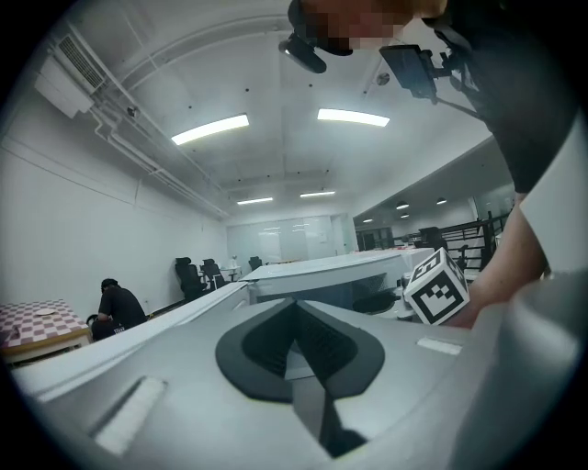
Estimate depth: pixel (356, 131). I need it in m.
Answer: Looks like 3.00 m.
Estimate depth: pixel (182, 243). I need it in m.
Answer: Looks like 3.24 m.
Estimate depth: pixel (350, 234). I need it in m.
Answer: Looks like 5.93 m.
